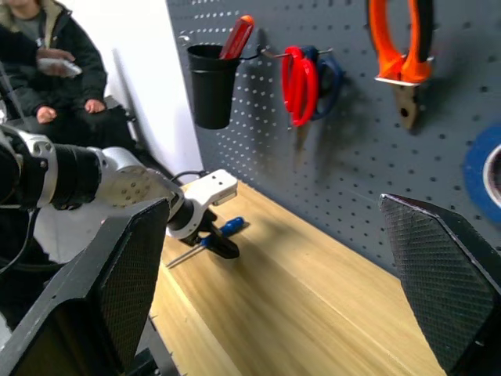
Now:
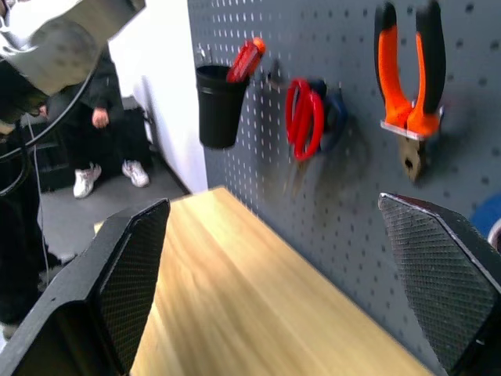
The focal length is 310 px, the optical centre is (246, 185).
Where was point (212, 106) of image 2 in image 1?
[207, 86]
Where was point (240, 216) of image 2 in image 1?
[243, 194]
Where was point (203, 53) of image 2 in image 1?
[186, 37]
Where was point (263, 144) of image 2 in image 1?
[258, 119]
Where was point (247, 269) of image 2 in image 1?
[260, 241]
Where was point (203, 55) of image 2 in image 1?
[187, 39]
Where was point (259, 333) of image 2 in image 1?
[280, 294]
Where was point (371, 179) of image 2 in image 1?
[369, 135]
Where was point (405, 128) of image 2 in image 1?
[399, 79]
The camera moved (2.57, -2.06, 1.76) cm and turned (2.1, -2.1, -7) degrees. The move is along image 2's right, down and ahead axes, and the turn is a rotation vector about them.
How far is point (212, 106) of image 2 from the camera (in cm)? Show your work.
Same point in image 1: (207, 86)
Lens distortion: small
With the camera's turn undone = (207, 86) rotated by (-2.1, 2.1, 7) degrees = (230, 95)
Parallax in x = 230 - 212 = 18 px
Pixels from centre = 230 - 246 = -16 px
Depth = (focal length * move right - pixels from centre * move ahead) / parallax = (310 * 2.57 - (-16) * 1.76) / 18 = (796.7 - (-28.16)) / 18 = 824.86 / 18 = 45.8 cm
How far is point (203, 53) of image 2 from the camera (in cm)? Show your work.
Same point in image 1: (186, 37)
Lens distortion: small
With the camera's turn undone = (186, 37) rotated by (-2.1, 2.1, 7) degrees = (216, 46)
Parallax in x = 216 - 203 = 13 px
Pixels from centre = 216 - 246 = -30 px
Depth = (focal length * move right - pixels from centre * move ahead) / parallax = (310 * 2.57 - (-30) * 1.76) / 13 = (796.7 - (-52.8)) / 13 = 849.5 / 13 = 65.3 cm
